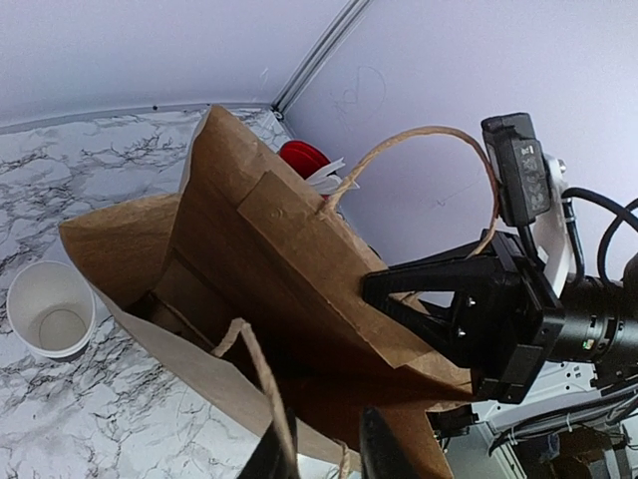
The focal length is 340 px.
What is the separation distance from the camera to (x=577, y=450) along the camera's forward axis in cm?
183.1

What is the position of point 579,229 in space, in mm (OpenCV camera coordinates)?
(462, -31, 492)

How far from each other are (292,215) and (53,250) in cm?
37.6

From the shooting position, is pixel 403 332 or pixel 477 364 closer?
pixel 477 364

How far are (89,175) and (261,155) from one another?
413mm

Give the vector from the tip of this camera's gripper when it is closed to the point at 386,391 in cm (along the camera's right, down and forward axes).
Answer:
(4.6, 6.0, 15.0)

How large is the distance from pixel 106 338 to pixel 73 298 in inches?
3.43

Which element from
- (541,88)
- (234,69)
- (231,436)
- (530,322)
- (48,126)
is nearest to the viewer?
(530,322)

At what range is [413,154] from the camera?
0.663m

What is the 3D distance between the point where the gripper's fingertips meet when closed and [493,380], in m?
0.106

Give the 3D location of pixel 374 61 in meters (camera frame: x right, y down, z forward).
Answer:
(0.107, -0.402, 0.653)

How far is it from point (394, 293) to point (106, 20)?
1.816 feet

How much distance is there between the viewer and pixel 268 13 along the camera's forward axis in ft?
1.779

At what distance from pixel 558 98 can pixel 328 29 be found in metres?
0.516

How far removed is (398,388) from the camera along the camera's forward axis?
0.235 metres

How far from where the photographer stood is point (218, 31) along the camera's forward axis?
0.521m

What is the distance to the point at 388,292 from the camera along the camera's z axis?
0.630ft

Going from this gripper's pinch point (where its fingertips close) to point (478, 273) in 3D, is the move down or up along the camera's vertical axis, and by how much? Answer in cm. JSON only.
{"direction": "up", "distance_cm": 3.9}

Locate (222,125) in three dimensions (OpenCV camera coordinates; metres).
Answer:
(-0.057, -0.067, 0.174)

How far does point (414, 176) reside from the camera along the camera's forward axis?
0.675 m

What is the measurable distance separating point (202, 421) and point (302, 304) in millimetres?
255

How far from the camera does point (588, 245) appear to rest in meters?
0.485

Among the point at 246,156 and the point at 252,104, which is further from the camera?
the point at 252,104

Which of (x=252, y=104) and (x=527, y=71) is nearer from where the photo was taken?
(x=527, y=71)

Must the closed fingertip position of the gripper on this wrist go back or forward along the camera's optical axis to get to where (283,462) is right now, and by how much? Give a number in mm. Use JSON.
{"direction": "back", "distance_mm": 26}

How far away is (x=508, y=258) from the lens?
6.64 inches

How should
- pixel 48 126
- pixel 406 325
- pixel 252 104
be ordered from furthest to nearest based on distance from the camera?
1. pixel 252 104
2. pixel 48 126
3. pixel 406 325
